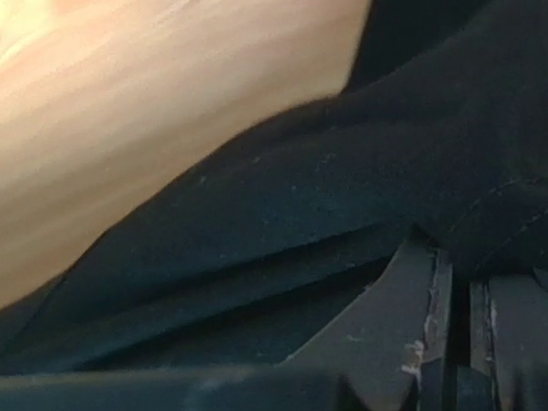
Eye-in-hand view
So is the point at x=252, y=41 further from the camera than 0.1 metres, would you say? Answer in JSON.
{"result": true}
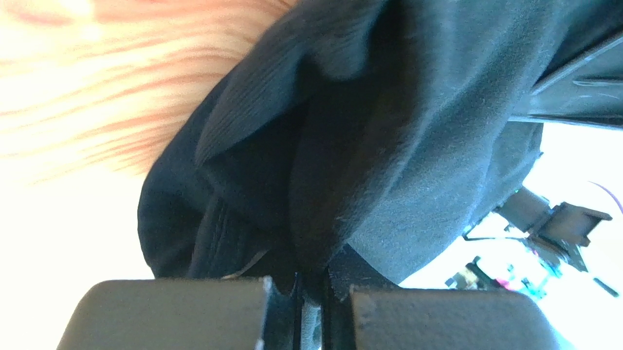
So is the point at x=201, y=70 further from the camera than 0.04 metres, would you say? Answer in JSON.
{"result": true}
